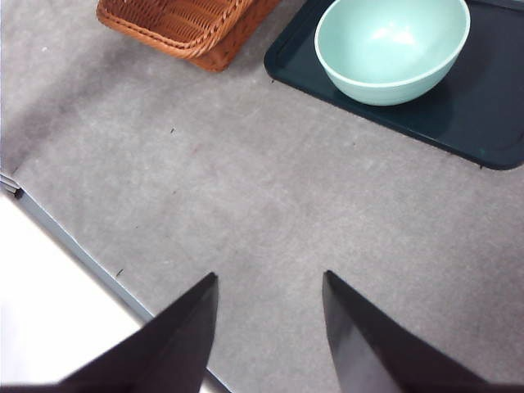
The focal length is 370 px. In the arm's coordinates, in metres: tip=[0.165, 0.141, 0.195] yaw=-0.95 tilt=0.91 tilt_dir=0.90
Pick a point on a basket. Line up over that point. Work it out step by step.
Basket: pixel (217, 36)
Spot straight below the gripper: (347, 345)
Offset right in the picture ≈ -0.089 m
Offset up in the picture ≈ 0.270 m
Picture right, in the arm's axes = (cos(yaw), sin(yaw)) = (cos(-0.95), sin(-0.95)) = (0.582, -0.813)
Picture up, in the arm's axes = (-sin(yaw), cos(yaw)) = (0.813, 0.582)
Move = offset right · picture right + offset up · picture up = -0.089 · (0.582, -0.813) + 0.270 · (0.813, 0.582) = (0.168, 0.229) m
Goal = tip + move = (0.165, 0.141) + (0.168, 0.229) = (0.333, 0.370) m
Length of the move = √(0.168² + 0.229²) = 0.284 m
Lined up before moving (within 0.02 m)? 0.284 ≥ 0.02, so no
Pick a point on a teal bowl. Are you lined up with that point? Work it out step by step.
Teal bowl: pixel (385, 51)
Spot straight below the gripper: (347, 345)
Offset right in the picture ≈ 0.061 m
Offset up in the picture ≈ 0.265 m
Picture right, in the arm's axes = (cos(yaw), sin(yaw)) = (cos(-0.95), sin(-0.95)) = (0.582, -0.813)
Picture up, in the arm's axes = (-sin(yaw), cos(yaw)) = (0.813, 0.582)
Move = offset right · picture right + offset up · picture up = 0.061 · (0.582, -0.813) + 0.265 · (0.813, 0.582) = (0.251, 0.105) m
Goal = tip + move = (0.165, 0.141) + (0.251, 0.105) = (0.416, 0.246) m
Length of the move = √(0.251² + 0.105²) = 0.272 m
Lined up (within 0.02 m)? 0.272 ≥ 0.02, so no
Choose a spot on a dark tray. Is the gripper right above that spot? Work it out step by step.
Dark tray: pixel (470, 116)
Spot straight below the gripper: (347, 345)
Offset right in the picture ≈ 0.118 m
Offset up in the picture ≈ 0.176 m
Picture right, in the arm's axes = (cos(yaw), sin(yaw)) = (cos(-0.95), sin(-0.95)) = (0.582, -0.813)
Picture up, in the arm's axes = (-sin(yaw), cos(yaw)) = (0.813, 0.582)
Move = offset right · picture right + offset up · picture up = 0.118 · (0.582, -0.813) + 0.176 · (0.813, 0.582) = (0.212, 0.006) m
Goal = tip + move = (0.165, 0.141) + (0.212, 0.006) = (0.377, 0.147) m
Length of the move = √(0.212² + 0.006²) = 0.212 m
Lined up (within 0.02 m)? 0.212 ≥ 0.02, so no
